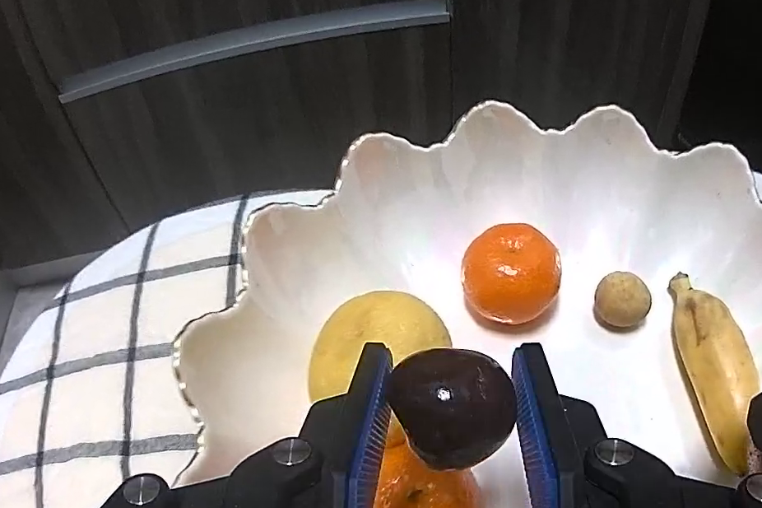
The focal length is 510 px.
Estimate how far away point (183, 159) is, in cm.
70.6
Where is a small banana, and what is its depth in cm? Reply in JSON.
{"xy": [711, 347], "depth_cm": 19.6}
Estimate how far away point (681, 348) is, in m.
0.209
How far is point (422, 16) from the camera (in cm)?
63.6
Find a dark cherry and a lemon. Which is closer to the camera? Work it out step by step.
Dark cherry: at (455, 403), depth ≈ 10.3 cm
Lemon: at (391, 318), depth ≈ 17.8 cm
Depths: 10.3 < 17.8
Closer to the camera: dark cherry
